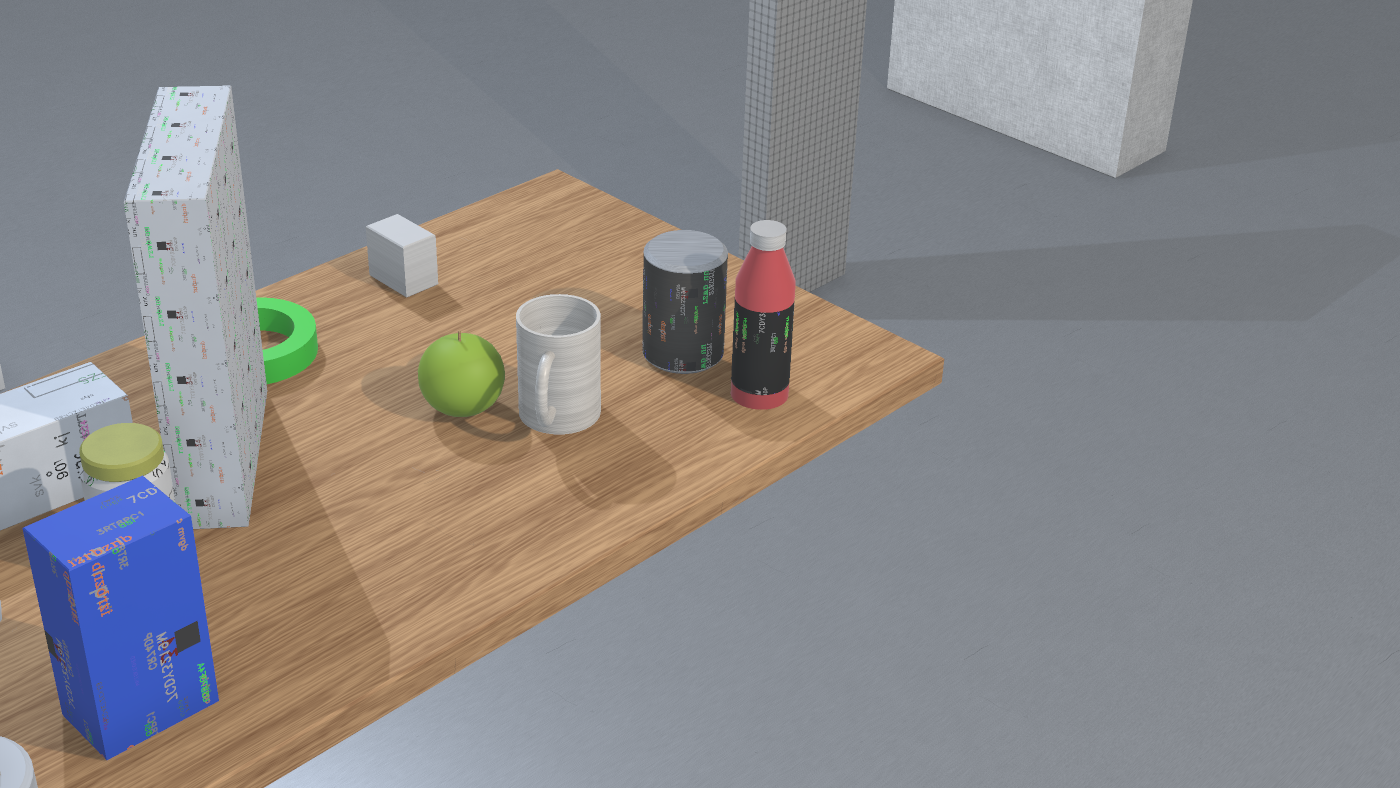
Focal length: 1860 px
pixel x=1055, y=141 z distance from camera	11.4 feet
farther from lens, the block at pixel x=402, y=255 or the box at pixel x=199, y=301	The block
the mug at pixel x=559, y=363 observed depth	5.0 feet
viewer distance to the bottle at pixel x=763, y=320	5.1 feet
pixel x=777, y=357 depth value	5.2 feet
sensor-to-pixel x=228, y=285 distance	4.6 feet
